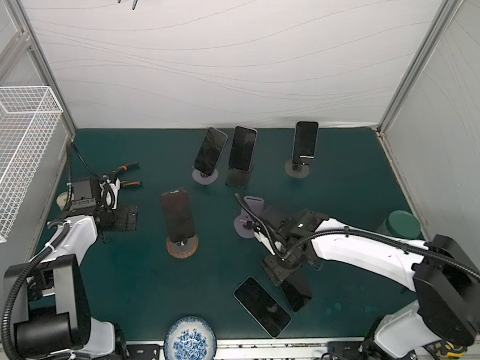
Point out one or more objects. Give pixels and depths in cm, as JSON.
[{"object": "black phone", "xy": [214, 144], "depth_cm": 101.1}, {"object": "black phone", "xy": [248, 292], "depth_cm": 84.9}, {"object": "black phone", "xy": [304, 128], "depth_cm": 103.4}, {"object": "grey stand", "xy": [295, 170], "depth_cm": 112.9}, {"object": "black phone", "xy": [242, 151], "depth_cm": 103.3}, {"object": "purple stand", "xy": [201, 178], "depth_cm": 110.6}]
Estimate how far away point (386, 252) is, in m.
0.506
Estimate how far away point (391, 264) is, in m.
0.493
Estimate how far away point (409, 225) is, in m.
0.872
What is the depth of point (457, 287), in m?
0.473
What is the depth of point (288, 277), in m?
0.754
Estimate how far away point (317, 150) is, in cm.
104.9
